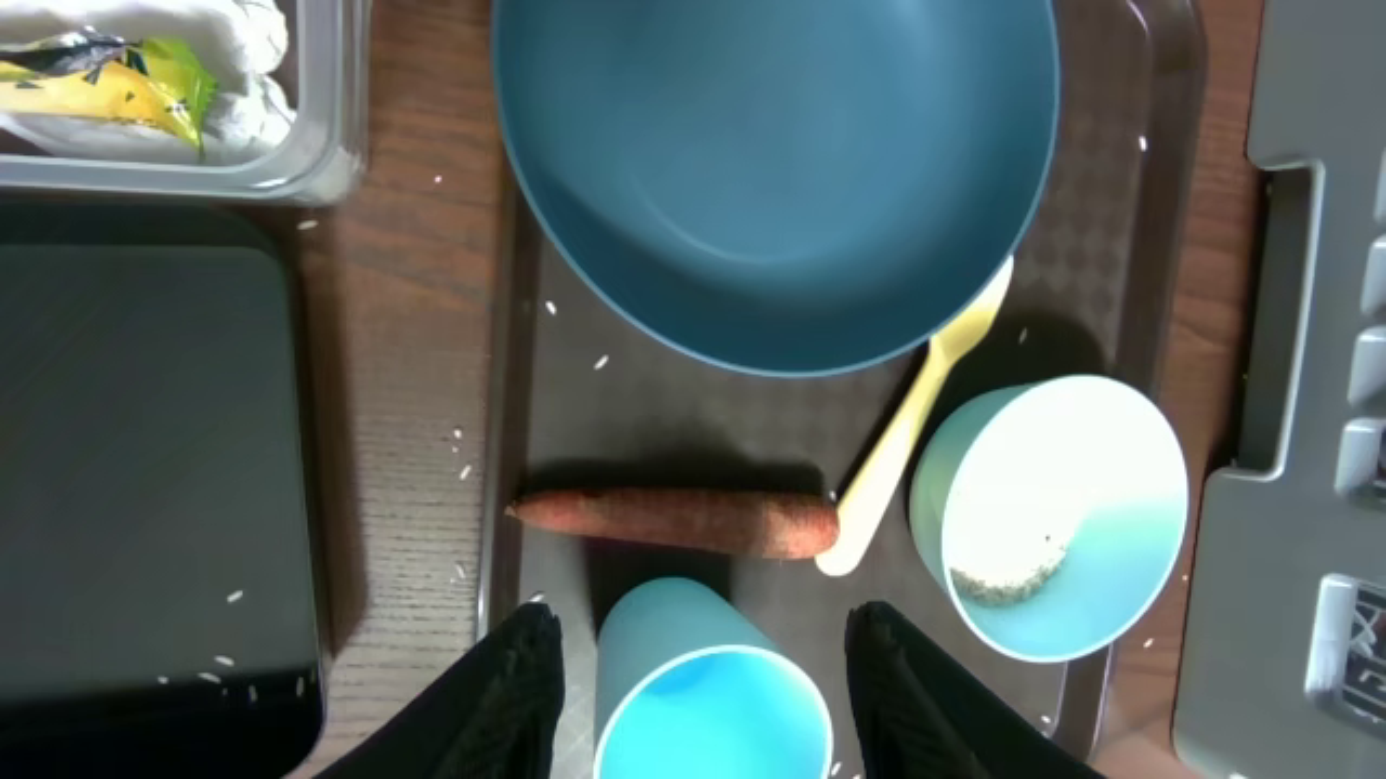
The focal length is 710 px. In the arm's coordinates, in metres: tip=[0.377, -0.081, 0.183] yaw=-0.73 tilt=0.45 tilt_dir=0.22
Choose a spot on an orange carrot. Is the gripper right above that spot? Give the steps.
Orange carrot: pixel (772, 526)
Where the gripper would land: (566, 430)
Gap right in the picture ≈ 0.077 m
Gap up in the picture ≈ -0.036 m
Picture right, in the arm's axes = (cos(yaw), sin(yaw)) = (cos(-0.73), sin(-0.73)) = (0.745, -0.667)
Picture up, in the arm's axes = (-sin(yaw), cos(yaw)) = (0.667, 0.745)
Move = gap right * picture right + gap up * picture up = 0.077 * (0.745, -0.667) + (-0.036) * (0.667, 0.745) = (0.033, -0.078) m
New position = tip + move = (0.377, -0.081) + (0.033, -0.078) = (0.410, -0.159) m
Length of the move = sqrt(0.033^2 + (-0.078)^2) = 0.085 m
Lined up (within 0.02 m)? 0.085 >= 0.02, so no
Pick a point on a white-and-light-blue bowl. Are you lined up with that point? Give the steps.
White-and-light-blue bowl: pixel (1062, 442)
Where the gripper would land: (566, 430)
Gap right in the picture ≈ 0.221 m
Gap up in the picture ≈ -0.009 m
Picture right, in the arm's axes = (cos(yaw), sin(yaw)) = (cos(-0.73), sin(-0.73)) = (0.745, -0.667)
Picture up, in the arm's axes = (-sin(yaw), cos(yaw)) = (0.667, 0.745)
Move = gap right * picture right + gap up * picture up = 0.221 * (0.745, -0.667) + (-0.009) * (0.667, 0.745) = (0.159, -0.154) m
New position = tip + move = (0.377, -0.081) + (0.159, -0.154) = (0.536, -0.235) m
Length of the move = sqrt(0.159^2 + (-0.154)^2) = 0.221 m
Lined up (within 0.02 m)? 0.221 >= 0.02, so no
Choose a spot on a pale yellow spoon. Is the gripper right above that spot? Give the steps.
Pale yellow spoon: pixel (873, 485)
Where the gripper would land: (566, 430)
Gap right in the picture ≈ 0.129 m
Gap up in the picture ≈ -0.026 m
Picture right, in the arm's axes = (cos(yaw), sin(yaw)) = (cos(-0.73), sin(-0.73)) = (0.745, -0.667)
Picture up, in the arm's axes = (-sin(yaw), cos(yaw)) = (0.667, 0.745)
Move = gap right * picture right + gap up * picture up = 0.129 * (0.745, -0.667) + (-0.026) * (0.667, 0.745) = (0.079, -0.105) m
New position = tip + move = (0.377, -0.081) + (0.079, -0.105) = (0.456, -0.186) m
Length of the move = sqrt(0.079^2 + (-0.105)^2) = 0.131 m
Lined up (within 0.02 m)? 0.131 >= 0.02, so no
